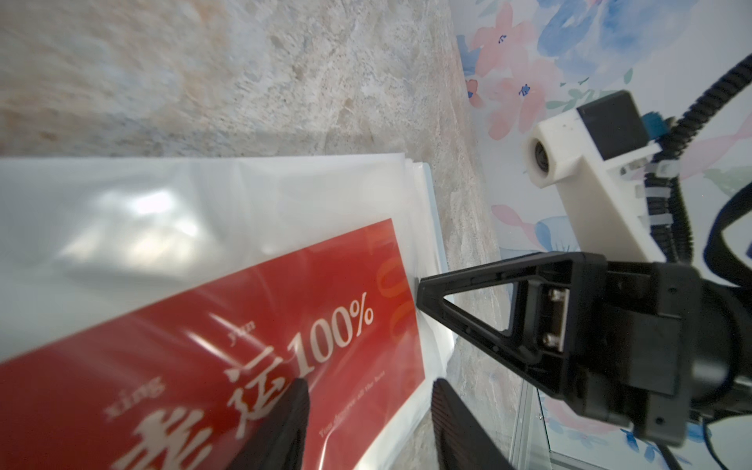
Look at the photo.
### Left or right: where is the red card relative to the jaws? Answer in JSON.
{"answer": "left"}

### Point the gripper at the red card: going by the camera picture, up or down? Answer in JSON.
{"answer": "up"}

